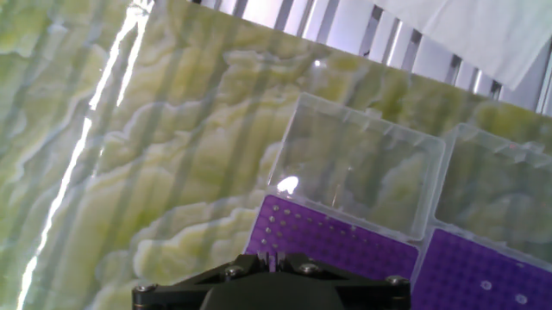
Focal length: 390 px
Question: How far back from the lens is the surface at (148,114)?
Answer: Approximately 340 millimetres.

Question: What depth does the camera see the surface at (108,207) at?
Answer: Approximately 331 millimetres.

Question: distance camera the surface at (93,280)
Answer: Approximately 324 millimetres.

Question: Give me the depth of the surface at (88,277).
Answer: Approximately 325 millimetres.

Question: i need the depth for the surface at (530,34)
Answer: Approximately 342 millimetres.

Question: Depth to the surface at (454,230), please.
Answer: Approximately 324 millimetres.

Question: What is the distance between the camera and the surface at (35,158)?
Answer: Approximately 336 millimetres.

